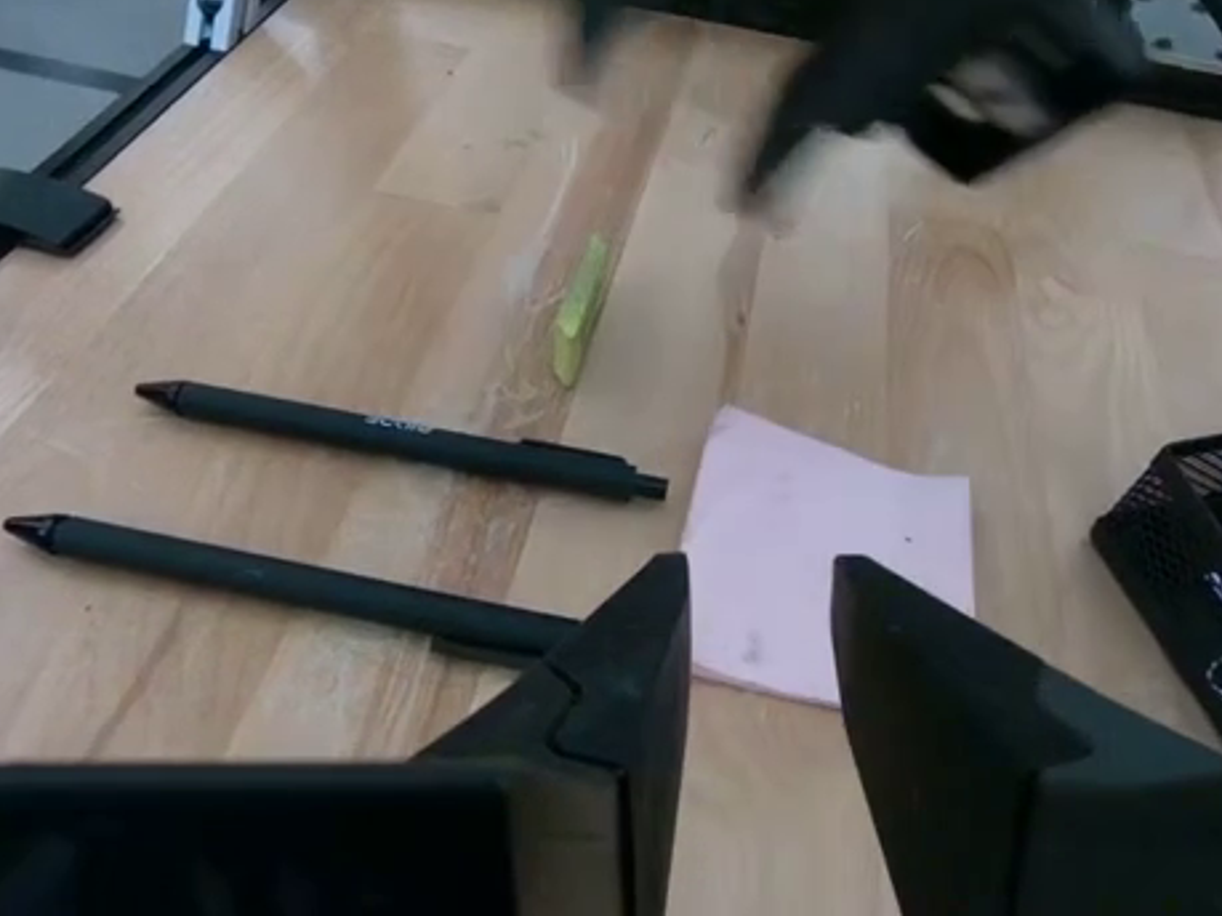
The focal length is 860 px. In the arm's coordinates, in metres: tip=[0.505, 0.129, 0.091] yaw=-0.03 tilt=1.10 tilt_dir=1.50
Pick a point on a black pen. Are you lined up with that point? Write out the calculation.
Black pen: at (531, 461)
Going straight down, the gripper lands at: (686, 833)
Gap right in the image ≈ -0.042 m
Gap up in the image ≈ 0.090 m
Image right, in the arm's axes = (cos(yaw), sin(yaw)) = (cos(-0.03), sin(-0.03)) = (1.000, -0.030)
Image up, in the arm's axes = (-sin(yaw), cos(yaw)) = (0.030, 1.000)
Move = gap right * image right + gap up * image up = -0.042 * (1.000, -0.030) + 0.090 * (0.030, 1.000) = (-0.039, 0.091) m
New position = tip + move = (0.505, 0.129) + (-0.039, 0.091) = (0.466, 0.220) m
Distance to move = sqrt((-0.039)^2 + 0.091^2) = 0.099 m
Lined up (within 0.02 m)? 0.099 >= 0.02, so no
